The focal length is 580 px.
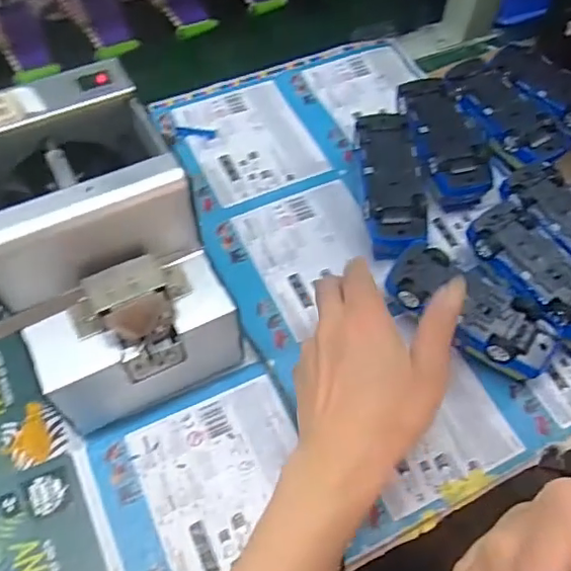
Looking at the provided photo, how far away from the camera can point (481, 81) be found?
0.549m

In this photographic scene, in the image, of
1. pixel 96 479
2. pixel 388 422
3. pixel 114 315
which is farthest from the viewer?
pixel 96 479

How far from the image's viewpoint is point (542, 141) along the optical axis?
1.720ft

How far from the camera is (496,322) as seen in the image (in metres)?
0.413

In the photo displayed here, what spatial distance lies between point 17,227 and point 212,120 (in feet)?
0.968

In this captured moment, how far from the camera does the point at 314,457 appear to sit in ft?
1.011

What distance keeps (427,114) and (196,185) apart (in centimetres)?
21.8

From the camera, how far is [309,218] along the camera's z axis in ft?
1.681

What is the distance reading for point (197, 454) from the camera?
1.310 ft

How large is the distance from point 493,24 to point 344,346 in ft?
1.691

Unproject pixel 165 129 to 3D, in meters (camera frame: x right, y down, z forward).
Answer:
(-0.115, -0.150, 0.570)

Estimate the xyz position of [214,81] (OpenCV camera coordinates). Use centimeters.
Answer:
(-7.2, -20.7, 60.4)

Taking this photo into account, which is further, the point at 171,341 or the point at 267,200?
the point at 267,200

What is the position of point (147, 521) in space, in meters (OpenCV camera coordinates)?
(-0.090, 0.154, 0.375)

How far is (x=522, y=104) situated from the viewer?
0.537 m

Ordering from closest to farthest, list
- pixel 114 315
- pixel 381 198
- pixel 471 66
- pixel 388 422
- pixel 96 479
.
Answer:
pixel 388 422 < pixel 114 315 < pixel 96 479 < pixel 381 198 < pixel 471 66

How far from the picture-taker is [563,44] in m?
0.610

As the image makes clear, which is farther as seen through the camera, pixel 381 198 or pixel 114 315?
pixel 381 198

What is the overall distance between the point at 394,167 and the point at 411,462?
0.789 ft

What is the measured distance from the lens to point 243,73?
0.614 m

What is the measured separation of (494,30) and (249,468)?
573 mm

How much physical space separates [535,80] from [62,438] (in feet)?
1.736

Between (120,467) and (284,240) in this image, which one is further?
(284,240)
